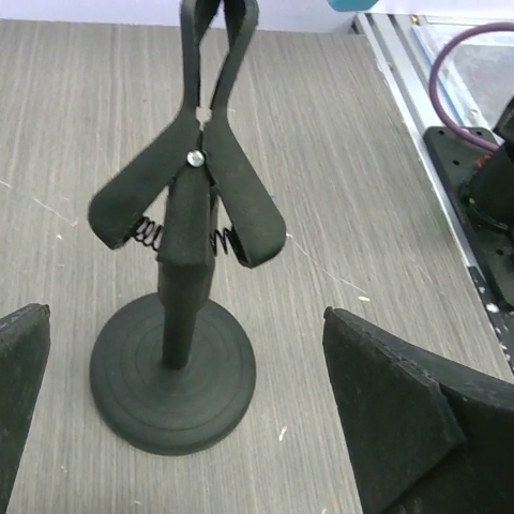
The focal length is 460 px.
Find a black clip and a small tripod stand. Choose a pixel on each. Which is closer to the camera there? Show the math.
Black clip: at (192, 149), depth ~ 11.5 cm
Small tripod stand: at (172, 366), depth ~ 29.0 cm
Compare the depths: 11.5 < 29.0
Closer to the camera: black clip
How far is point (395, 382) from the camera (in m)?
0.096
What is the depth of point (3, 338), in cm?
11.3
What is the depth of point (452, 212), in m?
0.408
